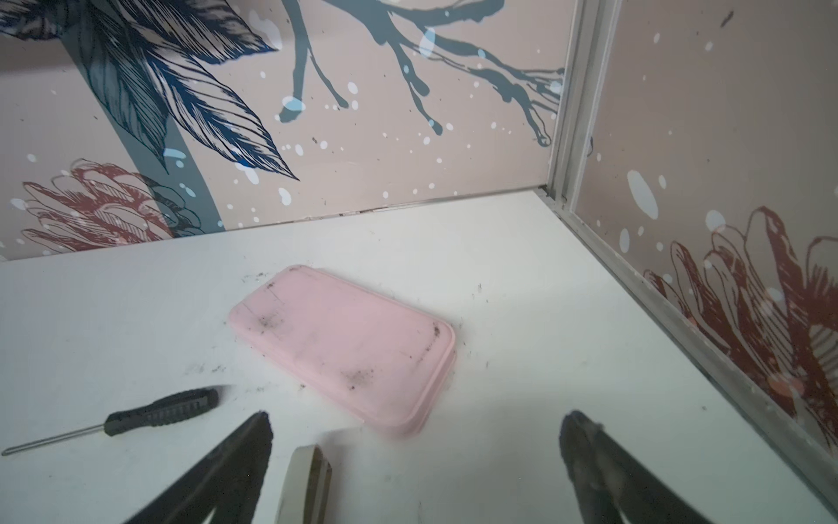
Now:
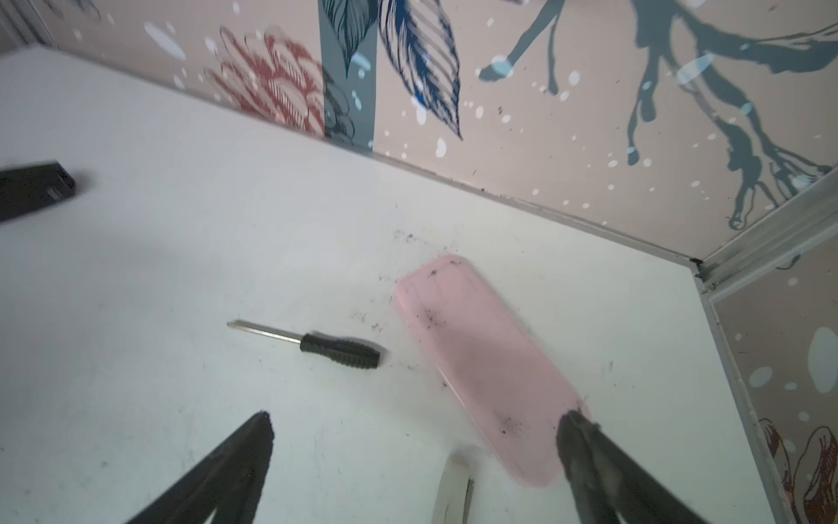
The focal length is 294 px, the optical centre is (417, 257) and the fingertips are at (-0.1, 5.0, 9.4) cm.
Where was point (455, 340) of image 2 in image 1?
[295, 330]
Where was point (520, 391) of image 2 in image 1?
[370, 341]
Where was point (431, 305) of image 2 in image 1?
[265, 313]
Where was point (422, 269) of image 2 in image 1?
[259, 288]
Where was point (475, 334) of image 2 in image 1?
[316, 316]
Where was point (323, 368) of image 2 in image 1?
[143, 441]
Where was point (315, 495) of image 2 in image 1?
out of view
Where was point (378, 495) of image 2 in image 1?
out of view
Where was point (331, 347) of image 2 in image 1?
[144, 411]
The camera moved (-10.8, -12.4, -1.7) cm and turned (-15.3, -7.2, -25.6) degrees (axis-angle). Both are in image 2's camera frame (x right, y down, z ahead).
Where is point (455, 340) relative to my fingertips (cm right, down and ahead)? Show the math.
In image 1: (295, 330)
Lens distortion: small
Without the rotation = (295, 330) rotated by (15.3, 7.2, 25.6) degrees = (335, 203)
Shift in y = 203 - 340 = -137 px
Pixels from centre = 203 - 257 = -54 px
Depth = (focal length · move down - pixels from centre · move ahead) / shift = (294 · (-12.4) - (-54) · (-1.7)) / (-137) = (-3645.6 - 91.8) / (-137) = -3737.4 / (-137) = 27.3 cm
Right of the camera ≈ 3.5 cm
Down from the camera ≈ 7.3 cm
From the fingertips = (right, down, depth) - fingertips = (3.5, 7.3, 27.3) - (-0.1, 5.0, 9.4) = (3.6, 2.3, 17.9) cm
If I closed now, would that point be between the fingertips? no
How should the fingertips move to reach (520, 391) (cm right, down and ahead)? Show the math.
In image 1: (370, 341)
Lens distortion: small
Without the rotation = (370, 341) rotated by (15.3, 7.2, 25.6) degrees = (394, 243)
Shift in y = 243 - 391 = -148 px
Pixels from centre = 243 - 257 = -14 px
Depth = (focal length · move down - pixels from centre · move ahead) / shift = (294 · (-12.4) - (-14) · (-1.7)) / (-148) = (-3645.6 - 23.8) / (-148) = -3669.4 / (-148) = 24.8 cm
Right of the camera ≈ 8.7 cm
Down from the camera ≈ 10.6 cm
From the fingertips = (right, down, depth) - fingertips = (8.7, 10.6, 24.8) - (-0.1, 5.0, 9.4) = (8.8, 5.6, 15.4) cm
If I closed now, would that point be between the fingertips? no
